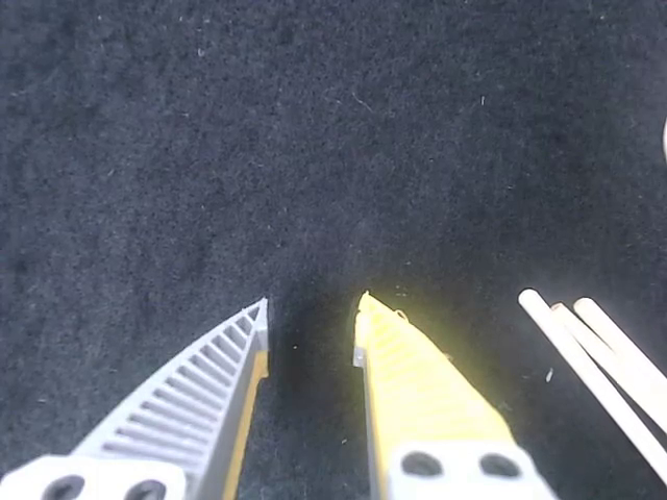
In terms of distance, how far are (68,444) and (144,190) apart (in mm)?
73

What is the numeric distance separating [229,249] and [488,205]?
0.08 metres

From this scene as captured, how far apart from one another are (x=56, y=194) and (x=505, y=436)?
4.93 inches

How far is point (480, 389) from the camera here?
139 millimetres

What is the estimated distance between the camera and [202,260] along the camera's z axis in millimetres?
134

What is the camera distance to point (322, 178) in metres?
0.14

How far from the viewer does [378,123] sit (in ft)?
0.45

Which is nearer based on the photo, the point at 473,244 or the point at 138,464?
the point at 138,464

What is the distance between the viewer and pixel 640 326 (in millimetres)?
141

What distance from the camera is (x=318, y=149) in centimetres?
13.6

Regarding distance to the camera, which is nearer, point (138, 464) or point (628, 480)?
point (138, 464)

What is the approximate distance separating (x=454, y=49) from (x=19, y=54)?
123 millimetres

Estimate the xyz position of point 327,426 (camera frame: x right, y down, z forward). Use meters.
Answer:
(0.002, 0.052, 0.135)

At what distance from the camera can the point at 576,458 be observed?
0.14 metres

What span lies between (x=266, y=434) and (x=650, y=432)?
0.369 ft

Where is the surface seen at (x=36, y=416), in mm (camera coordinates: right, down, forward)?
(-78, 48, 131)

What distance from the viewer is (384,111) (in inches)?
5.41

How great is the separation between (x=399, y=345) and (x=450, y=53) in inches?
3.41

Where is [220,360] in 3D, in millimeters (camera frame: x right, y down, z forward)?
(-21, 25, 100)

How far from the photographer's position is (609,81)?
14.1 cm
